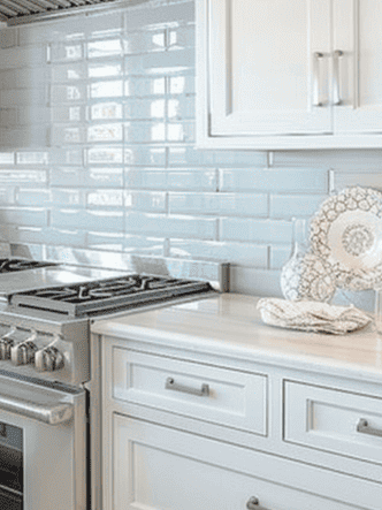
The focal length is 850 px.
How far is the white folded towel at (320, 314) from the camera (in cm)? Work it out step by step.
Edge pixels: (257, 309), (371, 321)
Physical size: about 27.7 cm
Size in pixels = sqrt((371 - 257)^2 + (321 - 309)^2) = 115 px
Depth = focal length * physical size / size in pixels = 850 * 27.7 / 115 = 204.7 cm
